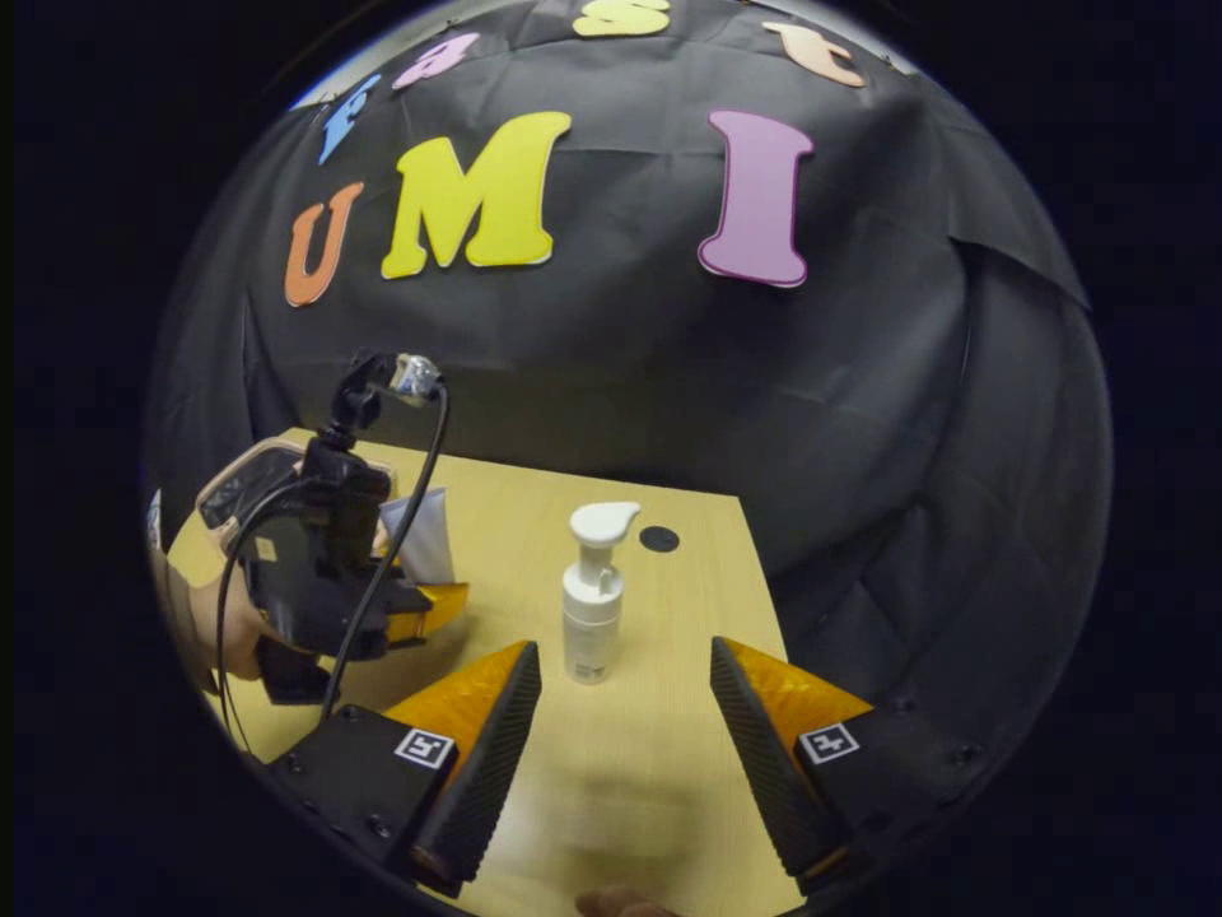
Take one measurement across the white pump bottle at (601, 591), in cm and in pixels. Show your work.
Actual size ≈ 4.4 cm
Endpoints: (563, 585), (623, 595)
Size in pixels = √((623 - 563)² + (595 - 585)²) = 61 px
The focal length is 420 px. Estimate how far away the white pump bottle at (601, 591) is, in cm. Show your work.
Distance from the camera = focal length · actual size / size in pixels = 420 · 4.4 / 61 = 30.3 cm
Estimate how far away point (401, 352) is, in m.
0.656
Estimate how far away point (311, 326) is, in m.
0.647
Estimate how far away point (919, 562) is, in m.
0.681
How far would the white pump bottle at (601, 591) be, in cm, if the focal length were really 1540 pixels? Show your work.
Distance from the camera = focal length · actual size / size in pixels = 1540 · 4.4 / 61 = 111.1 cm
